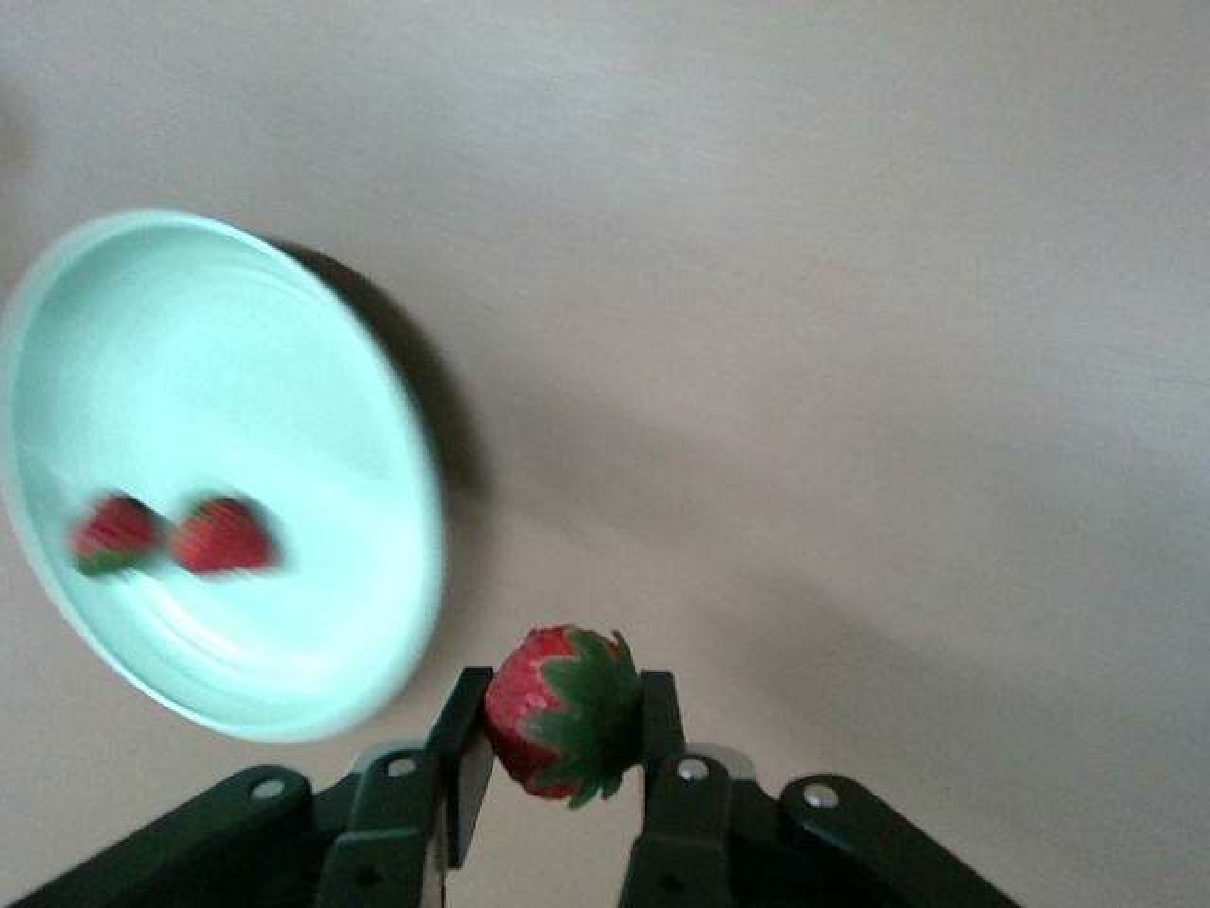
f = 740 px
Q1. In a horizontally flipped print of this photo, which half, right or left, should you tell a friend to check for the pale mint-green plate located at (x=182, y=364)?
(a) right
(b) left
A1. (a)

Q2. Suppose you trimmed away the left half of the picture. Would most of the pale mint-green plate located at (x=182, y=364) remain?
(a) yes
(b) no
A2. (b)

